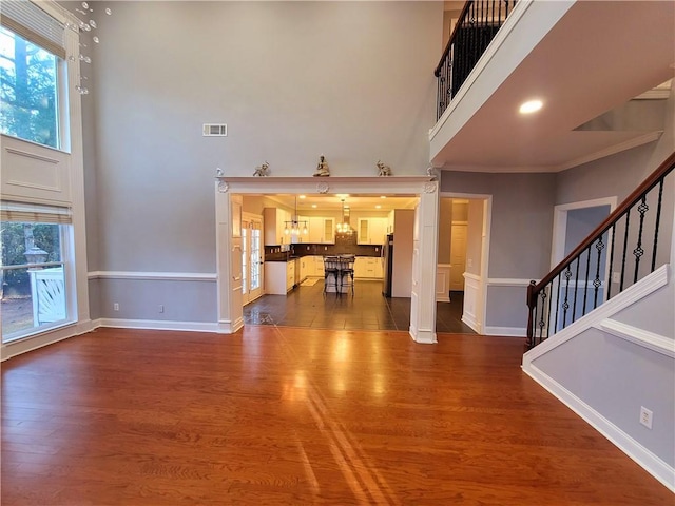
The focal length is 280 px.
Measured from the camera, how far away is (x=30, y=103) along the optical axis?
3688 millimetres

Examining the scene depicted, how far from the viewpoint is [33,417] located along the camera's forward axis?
92.5 inches

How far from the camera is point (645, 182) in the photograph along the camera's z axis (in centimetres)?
206

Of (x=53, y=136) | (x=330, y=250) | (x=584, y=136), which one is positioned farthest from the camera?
(x=330, y=250)

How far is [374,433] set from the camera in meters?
2.20

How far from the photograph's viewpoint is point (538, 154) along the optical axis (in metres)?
3.64

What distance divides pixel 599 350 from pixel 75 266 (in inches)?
255

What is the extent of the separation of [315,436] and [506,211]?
4103mm

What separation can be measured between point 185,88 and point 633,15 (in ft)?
16.4

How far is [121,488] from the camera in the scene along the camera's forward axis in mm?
1704

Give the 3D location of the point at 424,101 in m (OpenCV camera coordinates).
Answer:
(1.28, -2.22, 4.09)

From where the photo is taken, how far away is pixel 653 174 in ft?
6.57

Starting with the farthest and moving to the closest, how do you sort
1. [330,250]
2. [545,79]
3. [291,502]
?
[330,250] > [545,79] > [291,502]

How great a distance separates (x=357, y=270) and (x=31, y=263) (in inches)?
312

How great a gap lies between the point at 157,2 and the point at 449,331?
22.6 feet

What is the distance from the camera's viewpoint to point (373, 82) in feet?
13.5

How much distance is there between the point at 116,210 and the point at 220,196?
180 centimetres

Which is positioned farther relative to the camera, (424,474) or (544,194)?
(544,194)

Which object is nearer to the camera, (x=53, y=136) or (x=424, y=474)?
(x=424, y=474)

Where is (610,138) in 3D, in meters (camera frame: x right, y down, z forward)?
(3.00, -1.26, 3.07)

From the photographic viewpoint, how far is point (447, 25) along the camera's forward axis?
5191 millimetres

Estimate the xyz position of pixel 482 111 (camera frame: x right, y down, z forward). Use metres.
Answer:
(1.27, -1.24, 2.44)

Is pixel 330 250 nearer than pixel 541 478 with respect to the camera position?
No
